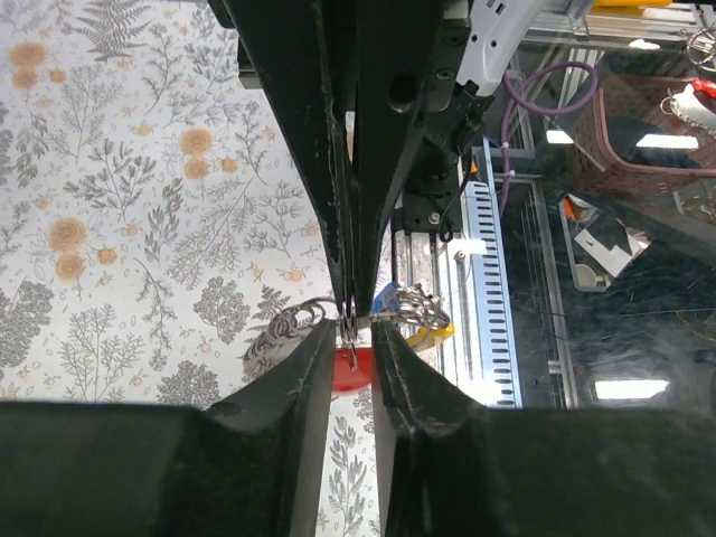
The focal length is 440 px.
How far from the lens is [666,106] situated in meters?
0.63

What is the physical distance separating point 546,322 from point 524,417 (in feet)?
1.65

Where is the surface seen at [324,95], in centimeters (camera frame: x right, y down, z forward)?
(-0.9, -4.5, 10.9)

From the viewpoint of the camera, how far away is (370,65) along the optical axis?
0.10m

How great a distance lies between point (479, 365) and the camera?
468 mm

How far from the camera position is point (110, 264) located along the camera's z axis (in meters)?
0.47

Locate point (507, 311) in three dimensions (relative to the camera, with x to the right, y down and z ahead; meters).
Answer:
(0.166, 0.042, 0.493)

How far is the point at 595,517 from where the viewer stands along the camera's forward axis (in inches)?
1.14

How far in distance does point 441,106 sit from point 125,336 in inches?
16.40

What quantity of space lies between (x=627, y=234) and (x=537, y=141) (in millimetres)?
168

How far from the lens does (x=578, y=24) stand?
68.2 centimetres

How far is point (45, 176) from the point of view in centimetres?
50.6

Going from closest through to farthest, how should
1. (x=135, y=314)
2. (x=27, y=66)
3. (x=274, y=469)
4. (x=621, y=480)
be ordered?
(x=621, y=480)
(x=274, y=469)
(x=135, y=314)
(x=27, y=66)

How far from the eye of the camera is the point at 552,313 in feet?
1.63

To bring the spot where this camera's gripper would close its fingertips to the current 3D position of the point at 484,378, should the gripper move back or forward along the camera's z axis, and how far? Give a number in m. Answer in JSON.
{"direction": "forward", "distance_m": 0.314}

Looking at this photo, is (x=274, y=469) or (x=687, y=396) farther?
(x=687, y=396)

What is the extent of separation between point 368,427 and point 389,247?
20.2cm

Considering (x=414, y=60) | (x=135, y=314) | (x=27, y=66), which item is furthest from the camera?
(x=27, y=66)

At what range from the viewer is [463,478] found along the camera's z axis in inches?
1.82

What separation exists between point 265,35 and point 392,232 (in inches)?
16.88

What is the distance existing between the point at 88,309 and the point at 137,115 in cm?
25.6

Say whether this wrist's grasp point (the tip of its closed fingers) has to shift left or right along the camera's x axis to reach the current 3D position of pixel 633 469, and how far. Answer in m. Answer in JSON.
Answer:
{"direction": "right", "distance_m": 0.023}

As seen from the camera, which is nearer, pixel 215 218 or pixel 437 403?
pixel 437 403

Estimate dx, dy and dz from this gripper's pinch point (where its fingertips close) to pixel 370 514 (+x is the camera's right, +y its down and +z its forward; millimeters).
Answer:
(13, 208, 259)

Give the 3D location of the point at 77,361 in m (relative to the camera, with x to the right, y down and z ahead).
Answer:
(-0.286, 0.089, 0.435)

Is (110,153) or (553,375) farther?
(110,153)

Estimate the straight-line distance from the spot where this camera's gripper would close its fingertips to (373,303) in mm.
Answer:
21
